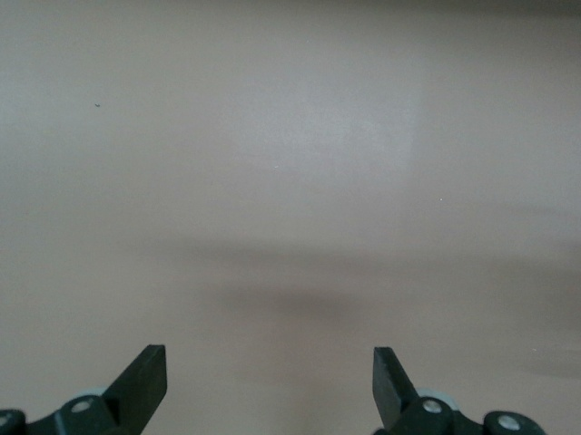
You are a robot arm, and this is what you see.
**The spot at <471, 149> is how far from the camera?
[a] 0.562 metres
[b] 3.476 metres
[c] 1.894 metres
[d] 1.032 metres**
a

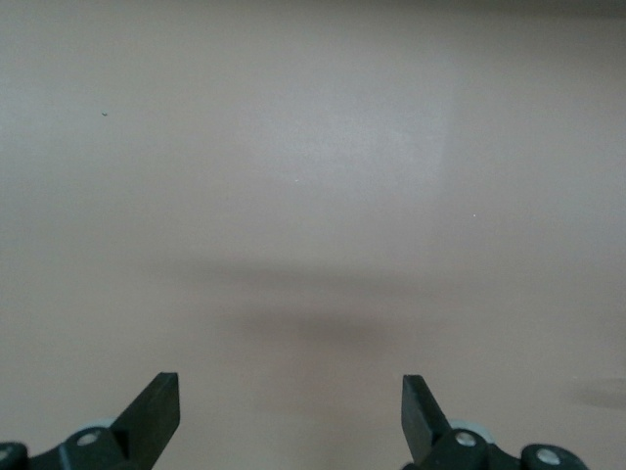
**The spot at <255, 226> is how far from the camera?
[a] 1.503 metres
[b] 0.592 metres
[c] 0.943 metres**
b

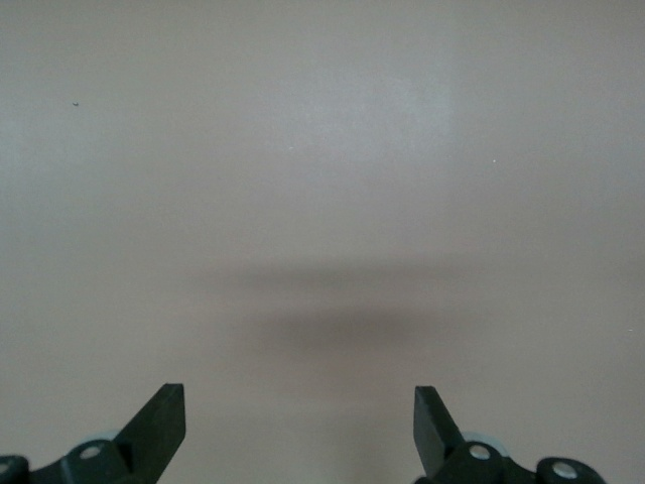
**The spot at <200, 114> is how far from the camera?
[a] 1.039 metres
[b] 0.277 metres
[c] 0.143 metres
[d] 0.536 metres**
d

